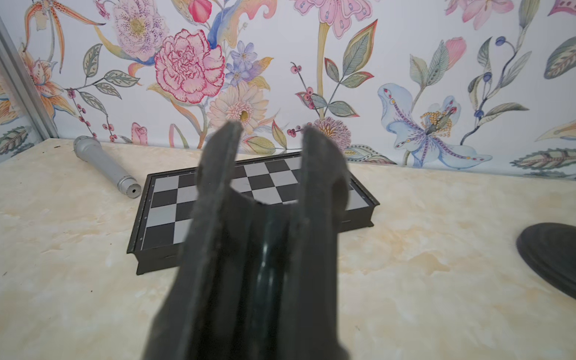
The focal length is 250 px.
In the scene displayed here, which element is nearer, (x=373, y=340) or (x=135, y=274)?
(x=373, y=340)

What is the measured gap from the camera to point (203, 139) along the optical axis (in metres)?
0.551

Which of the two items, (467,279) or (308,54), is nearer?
(467,279)

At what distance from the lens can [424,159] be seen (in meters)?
0.538

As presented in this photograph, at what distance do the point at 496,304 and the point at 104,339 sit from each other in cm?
41.1

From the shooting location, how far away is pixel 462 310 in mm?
285

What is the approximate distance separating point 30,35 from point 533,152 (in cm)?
100.7

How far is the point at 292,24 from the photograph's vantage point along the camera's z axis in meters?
0.424

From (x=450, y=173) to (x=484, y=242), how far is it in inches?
6.32

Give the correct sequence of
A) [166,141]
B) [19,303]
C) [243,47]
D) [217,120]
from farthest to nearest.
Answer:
1. [166,141]
2. [217,120]
3. [243,47]
4. [19,303]

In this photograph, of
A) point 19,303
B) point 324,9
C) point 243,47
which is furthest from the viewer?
point 243,47

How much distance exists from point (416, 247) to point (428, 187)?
143 mm

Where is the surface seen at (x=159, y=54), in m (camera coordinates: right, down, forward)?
(-0.253, -0.229, 0.462)

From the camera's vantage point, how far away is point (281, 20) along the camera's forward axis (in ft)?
1.385

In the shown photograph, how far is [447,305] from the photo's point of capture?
0.288 meters

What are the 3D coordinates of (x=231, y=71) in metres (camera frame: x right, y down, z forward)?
(-0.110, -0.193, 0.469)

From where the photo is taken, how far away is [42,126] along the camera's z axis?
559mm

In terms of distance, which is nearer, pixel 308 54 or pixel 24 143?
pixel 308 54

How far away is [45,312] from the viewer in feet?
0.785

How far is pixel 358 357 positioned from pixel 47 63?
75.5 centimetres

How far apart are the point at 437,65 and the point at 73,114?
30.31 inches

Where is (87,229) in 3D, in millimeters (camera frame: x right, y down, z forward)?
(-298, 69, 333)

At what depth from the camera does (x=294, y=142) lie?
1.762ft
